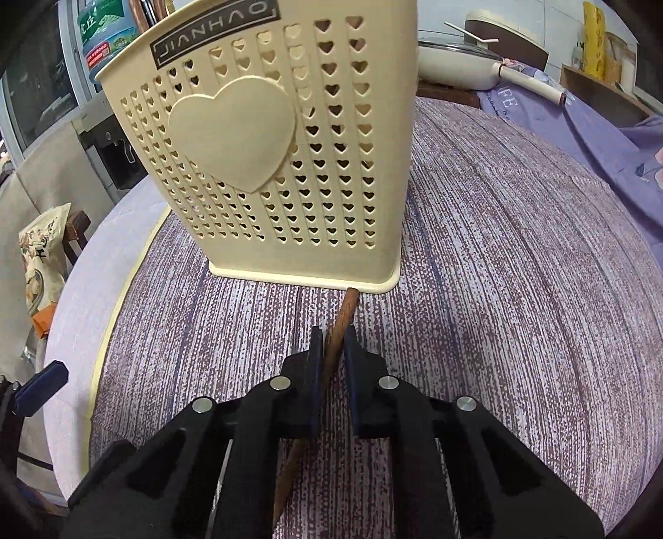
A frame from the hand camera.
farther from camera: point (423, 99) than point (153, 86)? Yes or no? -> yes
farther from camera: point (314, 346) than point (297, 136)? Yes or no? -> yes
farther from camera: point (161, 115) than point (367, 305)? Yes or no? -> no
Looking at this photo, what's the depth of point (461, 76)? -> 0.429 metres
How far off is point (461, 76) from point (153, 86)? -> 0.662 metres
